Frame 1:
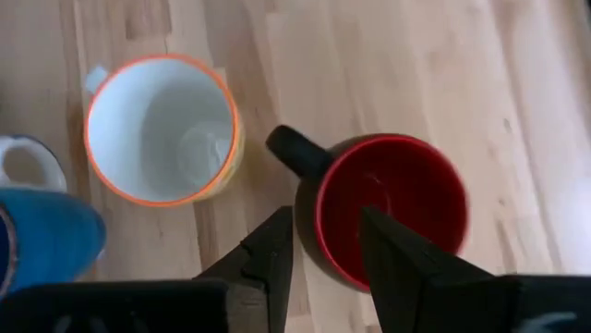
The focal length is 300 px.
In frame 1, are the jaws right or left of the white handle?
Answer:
right
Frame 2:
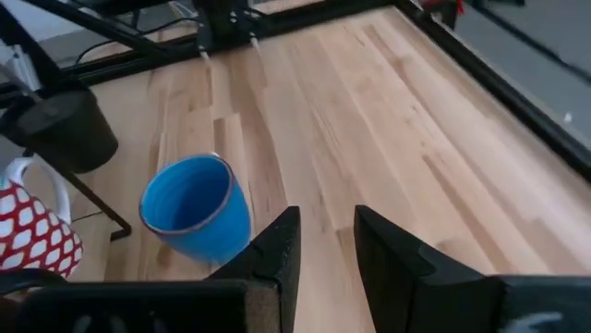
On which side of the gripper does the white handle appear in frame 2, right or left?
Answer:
left
